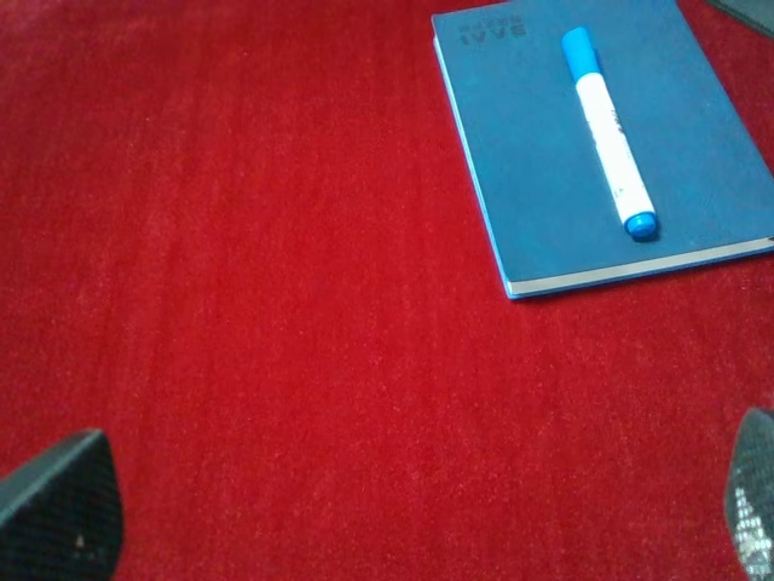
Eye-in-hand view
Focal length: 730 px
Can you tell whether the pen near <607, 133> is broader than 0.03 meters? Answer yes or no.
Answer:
no
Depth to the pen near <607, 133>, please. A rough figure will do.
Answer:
0.40 meters
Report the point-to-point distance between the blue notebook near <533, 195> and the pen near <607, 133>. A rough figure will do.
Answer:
0.05 meters
